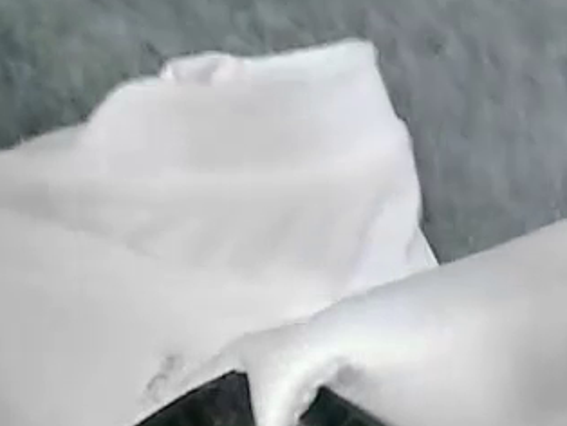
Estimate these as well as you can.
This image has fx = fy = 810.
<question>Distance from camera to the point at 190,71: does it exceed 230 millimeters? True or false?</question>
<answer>false</answer>
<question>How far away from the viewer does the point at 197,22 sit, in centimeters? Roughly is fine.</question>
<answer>That's 19 centimeters.</answer>
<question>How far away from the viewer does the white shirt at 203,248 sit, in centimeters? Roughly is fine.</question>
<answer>Close to 16 centimeters.</answer>
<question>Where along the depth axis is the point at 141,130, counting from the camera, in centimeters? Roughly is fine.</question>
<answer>It's roughly 16 centimeters from the lens.</answer>
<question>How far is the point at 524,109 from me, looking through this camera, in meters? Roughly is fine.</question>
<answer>Close to 0.21 meters.</answer>
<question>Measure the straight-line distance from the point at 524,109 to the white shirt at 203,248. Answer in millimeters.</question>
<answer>Roughly 98 millimeters in a straight line.</answer>
